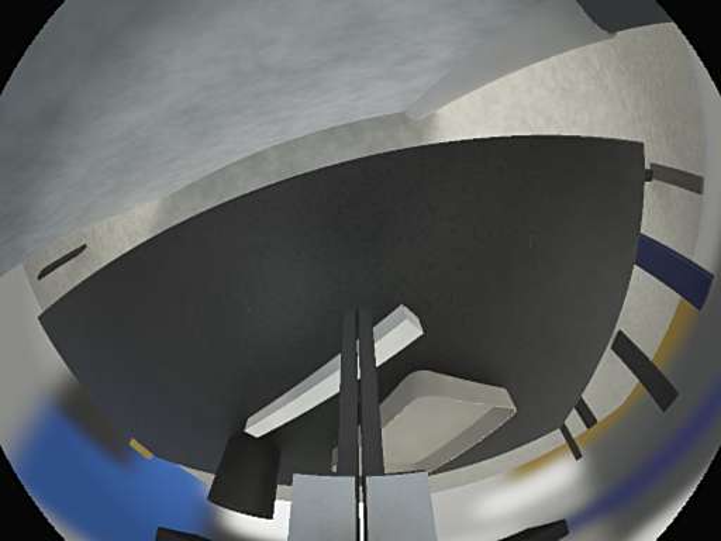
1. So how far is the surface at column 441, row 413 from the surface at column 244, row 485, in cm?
30.1 cm.
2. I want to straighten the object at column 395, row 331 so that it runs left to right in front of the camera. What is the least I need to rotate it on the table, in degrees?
46°.
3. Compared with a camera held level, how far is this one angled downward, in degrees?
65°.
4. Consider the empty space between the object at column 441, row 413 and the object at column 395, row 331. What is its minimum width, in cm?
5.4 cm.
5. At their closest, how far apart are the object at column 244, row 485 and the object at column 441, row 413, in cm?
9.2 cm.
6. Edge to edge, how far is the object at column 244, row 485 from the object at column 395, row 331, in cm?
5.2 cm.
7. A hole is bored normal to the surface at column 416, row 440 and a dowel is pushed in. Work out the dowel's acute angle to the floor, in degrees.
90°.
